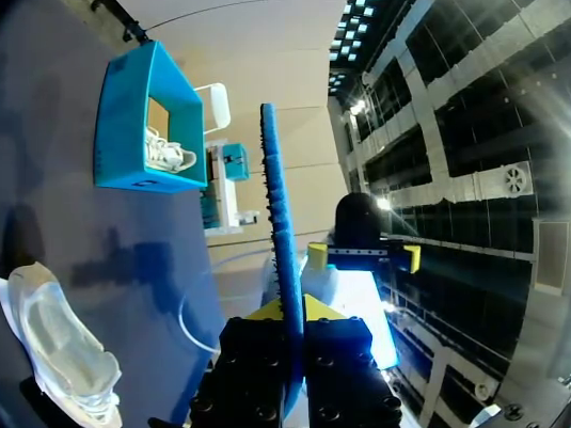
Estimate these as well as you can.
The spot at (148,172) lies at roughly 0.35 m from the camera.
The scene depth at the spot at (418,281) is 5.04 m.
From the look of it, the spot at (215,313) is 0.93 m from the camera.
The depth gap between the spot at (135,268) and the farther spot at (220,242) is 1.81 m.
